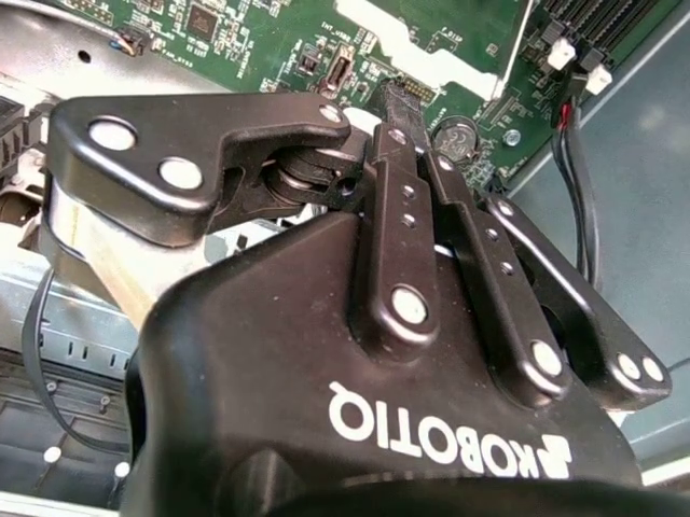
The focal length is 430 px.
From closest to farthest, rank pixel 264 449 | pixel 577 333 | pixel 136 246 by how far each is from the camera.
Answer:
pixel 264 449 → pixel 136 246 → pixel 577 333

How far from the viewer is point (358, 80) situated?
190 millimetres

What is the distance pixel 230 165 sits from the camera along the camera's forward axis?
84 mm

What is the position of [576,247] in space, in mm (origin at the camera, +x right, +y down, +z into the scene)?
(93, -4, 171)

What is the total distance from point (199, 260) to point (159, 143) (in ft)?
0.066

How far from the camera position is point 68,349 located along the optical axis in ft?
0.649

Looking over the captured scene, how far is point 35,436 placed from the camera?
0.628 feet

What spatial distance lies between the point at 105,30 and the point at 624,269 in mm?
213

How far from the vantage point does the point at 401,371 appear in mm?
62

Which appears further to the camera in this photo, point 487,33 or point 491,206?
point 487,33

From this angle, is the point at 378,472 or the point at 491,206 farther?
the point at 491,206

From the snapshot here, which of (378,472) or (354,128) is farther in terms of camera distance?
(354,128)

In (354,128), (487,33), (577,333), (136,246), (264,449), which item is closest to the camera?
(264,449)

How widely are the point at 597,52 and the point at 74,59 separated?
8.98 inches

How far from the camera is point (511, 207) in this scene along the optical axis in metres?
0.116

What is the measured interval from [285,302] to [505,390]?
0.037m

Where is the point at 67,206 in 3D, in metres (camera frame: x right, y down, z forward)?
(-0.046, -0.008, 0.070)

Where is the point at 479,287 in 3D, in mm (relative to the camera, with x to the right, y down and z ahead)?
(25, 6, 80)

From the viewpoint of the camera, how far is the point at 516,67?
0.183m

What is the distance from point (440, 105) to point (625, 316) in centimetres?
11.6

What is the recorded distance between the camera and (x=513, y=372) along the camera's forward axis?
2.58 inches

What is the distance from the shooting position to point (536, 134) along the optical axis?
0.670 feet

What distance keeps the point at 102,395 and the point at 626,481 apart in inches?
8.90
